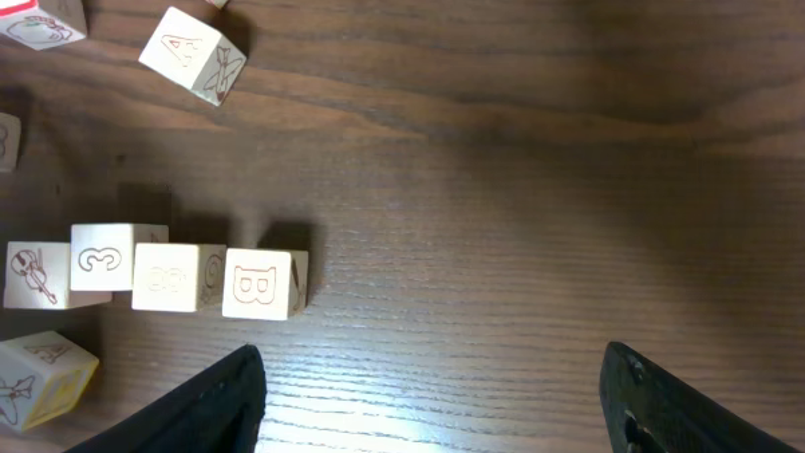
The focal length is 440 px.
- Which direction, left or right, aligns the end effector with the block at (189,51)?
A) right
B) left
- B
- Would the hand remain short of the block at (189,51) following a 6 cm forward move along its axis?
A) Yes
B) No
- A
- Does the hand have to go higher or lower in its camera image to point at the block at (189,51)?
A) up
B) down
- A
